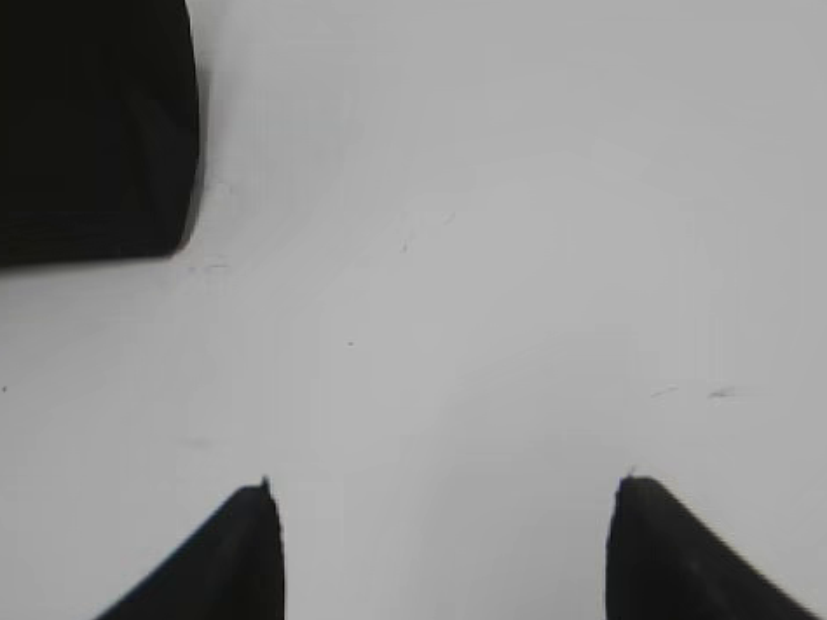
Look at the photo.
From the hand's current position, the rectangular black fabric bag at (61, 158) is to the left.
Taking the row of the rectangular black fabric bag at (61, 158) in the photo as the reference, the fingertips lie below it.
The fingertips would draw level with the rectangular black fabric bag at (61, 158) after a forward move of 272 millimeters.
